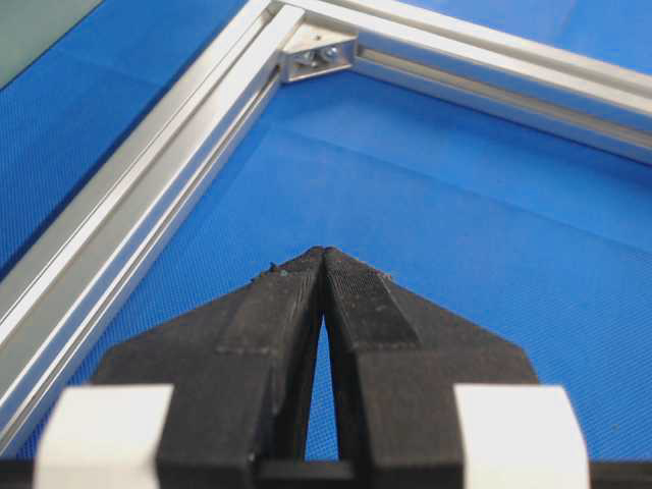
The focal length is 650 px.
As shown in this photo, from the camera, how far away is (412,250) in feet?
0.899

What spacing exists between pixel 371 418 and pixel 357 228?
21.5 centimetres

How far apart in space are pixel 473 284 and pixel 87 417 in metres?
0.218

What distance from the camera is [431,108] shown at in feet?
1.084

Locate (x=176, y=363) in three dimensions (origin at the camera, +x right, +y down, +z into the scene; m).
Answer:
(-0.016, 0.014, 0.076)

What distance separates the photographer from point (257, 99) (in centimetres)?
31.5

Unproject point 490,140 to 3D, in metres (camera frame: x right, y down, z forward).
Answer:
(0.087, -0.049, 0.319)

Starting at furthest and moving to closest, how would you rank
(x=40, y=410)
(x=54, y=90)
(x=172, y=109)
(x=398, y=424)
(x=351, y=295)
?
(x=54, y=90) > (x=172, y=109) > (x=40, y=410) > (x=351, y=295) > (x=398, y=424)

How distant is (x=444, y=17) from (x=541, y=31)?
0.291 feet

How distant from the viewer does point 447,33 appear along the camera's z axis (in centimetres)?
32.1

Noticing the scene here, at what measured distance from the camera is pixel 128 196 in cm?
25.8

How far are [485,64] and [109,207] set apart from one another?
185mm

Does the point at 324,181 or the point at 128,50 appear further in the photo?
the point at 128,50

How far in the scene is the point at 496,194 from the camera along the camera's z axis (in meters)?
0.297

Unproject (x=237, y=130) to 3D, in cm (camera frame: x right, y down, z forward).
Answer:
(-3.5, -5.1, 30.0)

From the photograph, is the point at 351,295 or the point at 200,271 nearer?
the point at 351,295

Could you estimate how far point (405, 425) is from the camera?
65 mm

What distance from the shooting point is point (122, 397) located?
0.227ft

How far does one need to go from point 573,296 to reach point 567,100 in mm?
102

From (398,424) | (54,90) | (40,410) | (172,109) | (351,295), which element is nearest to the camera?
(398,424)

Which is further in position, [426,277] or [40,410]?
[426,277]

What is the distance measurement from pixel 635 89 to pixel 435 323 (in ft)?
0.892

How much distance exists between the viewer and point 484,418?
0.216ft
